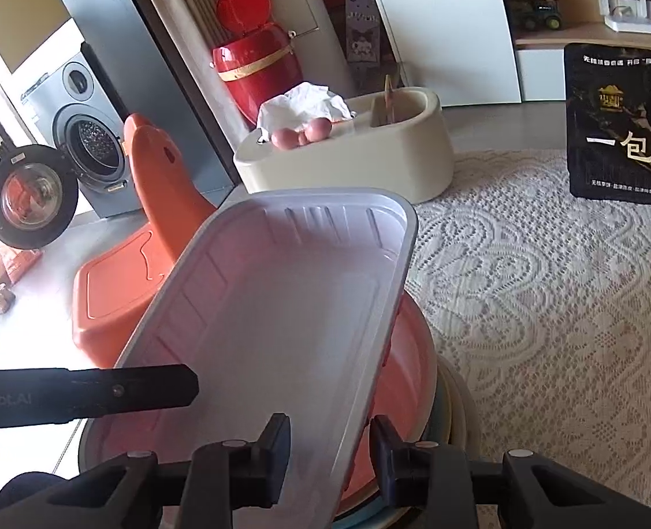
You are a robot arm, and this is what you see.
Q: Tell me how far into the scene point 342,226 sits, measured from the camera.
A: 0.21 m.
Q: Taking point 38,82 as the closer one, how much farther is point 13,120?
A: 0.40 m.
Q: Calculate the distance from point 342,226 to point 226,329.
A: 0.08 m.
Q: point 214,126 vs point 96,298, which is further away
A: Point 214,126.
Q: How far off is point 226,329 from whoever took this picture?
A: 0.20 m.
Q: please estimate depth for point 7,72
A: 1.58 m.
